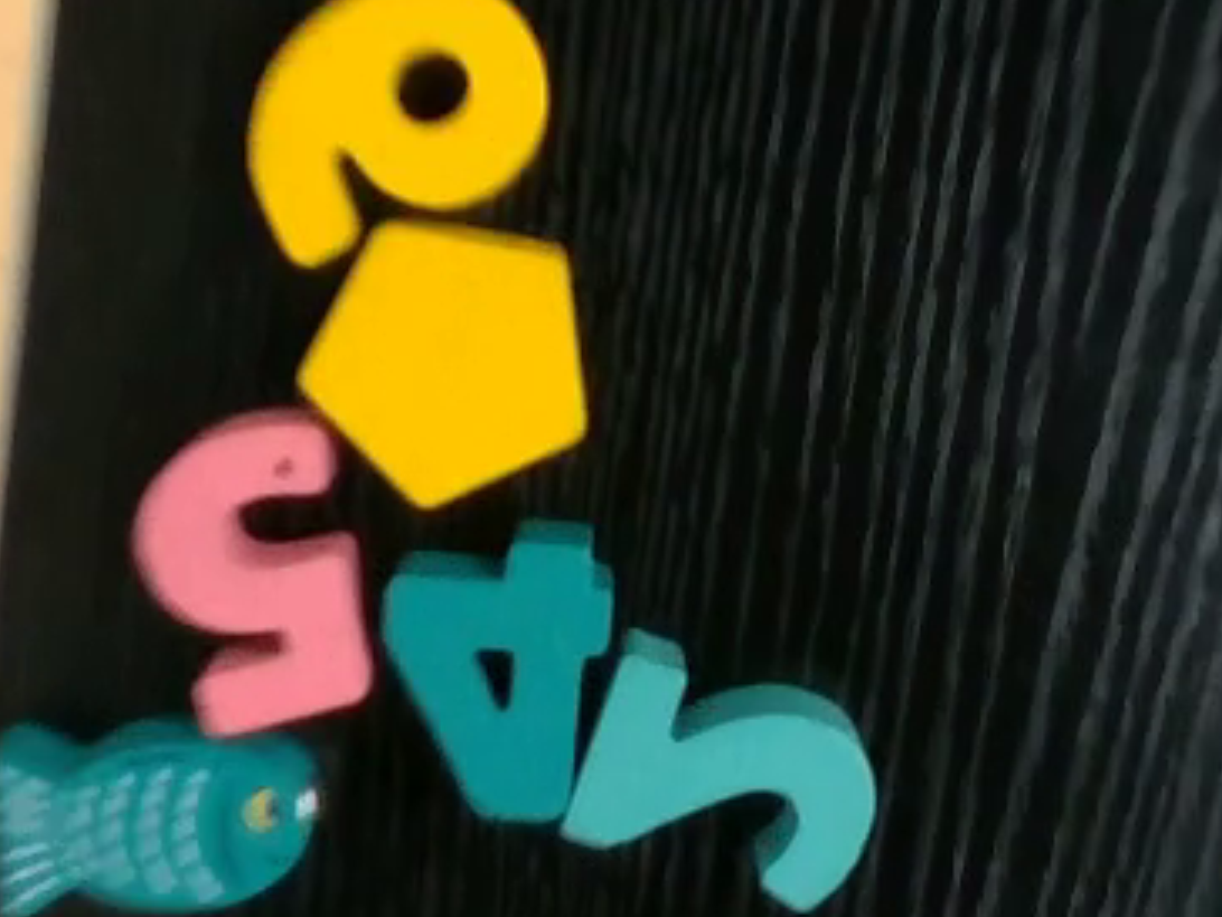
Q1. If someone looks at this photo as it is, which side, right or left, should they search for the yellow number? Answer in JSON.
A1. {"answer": "left"}

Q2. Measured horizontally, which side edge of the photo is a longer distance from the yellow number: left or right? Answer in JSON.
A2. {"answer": "right"}

